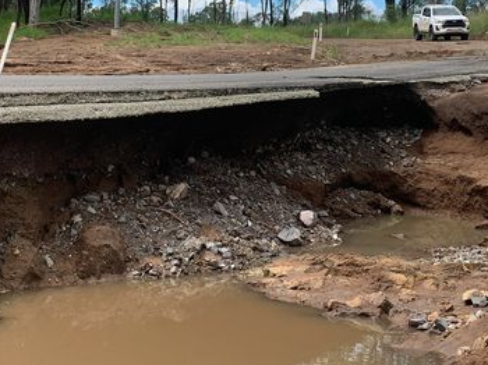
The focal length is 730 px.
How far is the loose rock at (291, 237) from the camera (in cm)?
925.0
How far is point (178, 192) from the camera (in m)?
9.141
